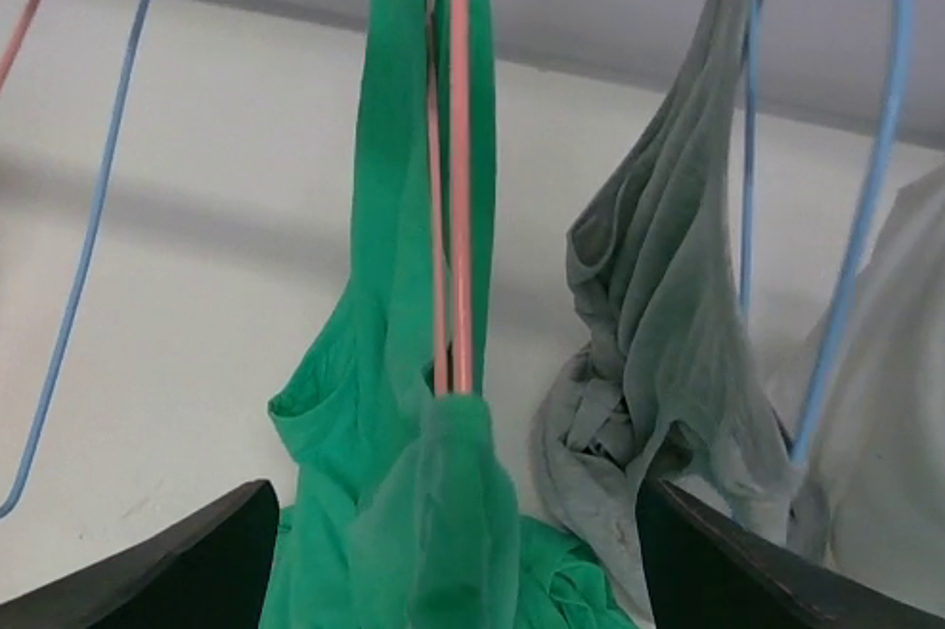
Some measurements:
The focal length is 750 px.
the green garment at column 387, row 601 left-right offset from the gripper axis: Left 4 centimeters
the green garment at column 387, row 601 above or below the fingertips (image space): Below
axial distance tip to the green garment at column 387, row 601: 9 centimeters
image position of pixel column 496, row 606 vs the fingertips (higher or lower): Lower
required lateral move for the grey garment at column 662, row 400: Right
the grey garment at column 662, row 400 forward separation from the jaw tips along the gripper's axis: 18 centimeters
